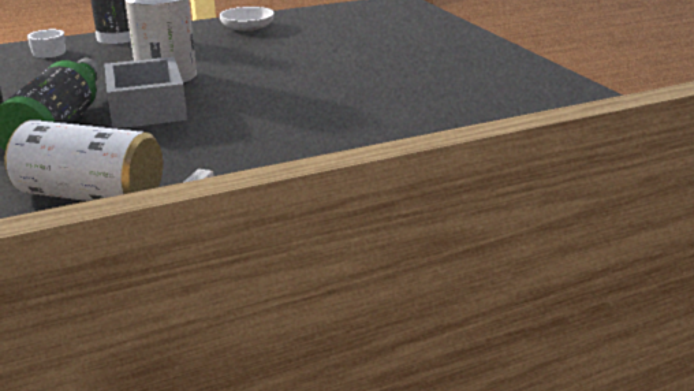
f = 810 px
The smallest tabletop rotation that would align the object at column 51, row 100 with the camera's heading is 6°.
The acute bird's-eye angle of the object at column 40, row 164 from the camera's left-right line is 17°.
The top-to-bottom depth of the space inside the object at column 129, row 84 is 3.4 cm.
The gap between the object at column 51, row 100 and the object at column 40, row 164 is 3.8 cm.
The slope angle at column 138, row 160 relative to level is 89°.
